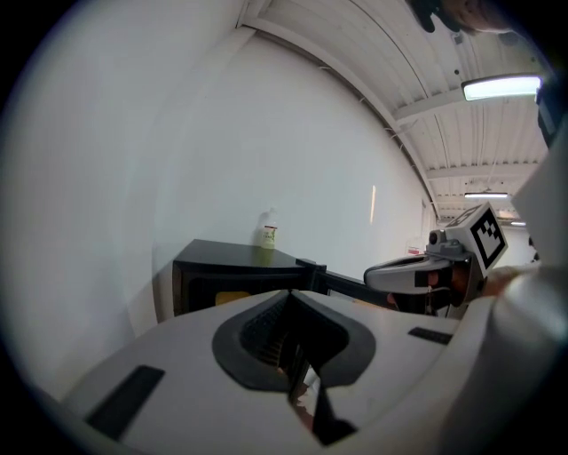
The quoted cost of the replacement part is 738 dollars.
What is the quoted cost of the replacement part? 738 dollars
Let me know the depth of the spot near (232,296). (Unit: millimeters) 378 mm
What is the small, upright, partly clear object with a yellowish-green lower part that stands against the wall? A bottle
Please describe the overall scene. The photo is a wide-angle view of an indoor space with a plain white wall and a white ceiling fitted with bright lights. A pale gripper with dark parts fills the foreground, and a black box-like object with a small item on top stands behind it. On the right, another gripper-like device carries a black-and-white square marker.
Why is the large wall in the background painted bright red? The large wall is not red; it is white.
